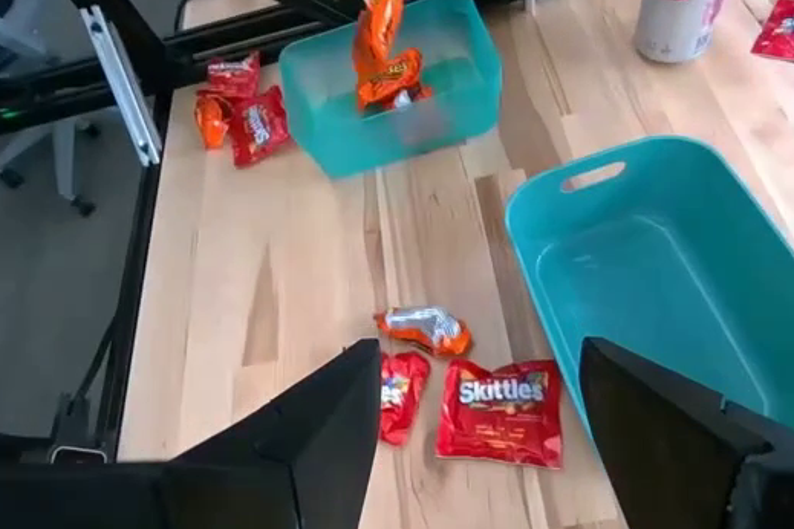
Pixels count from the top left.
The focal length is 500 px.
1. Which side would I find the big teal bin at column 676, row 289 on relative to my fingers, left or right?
right
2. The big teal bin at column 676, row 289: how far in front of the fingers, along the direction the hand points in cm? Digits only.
23.7
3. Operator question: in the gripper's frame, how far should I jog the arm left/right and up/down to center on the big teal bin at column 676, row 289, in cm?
16.1 to the right; 8.1 down
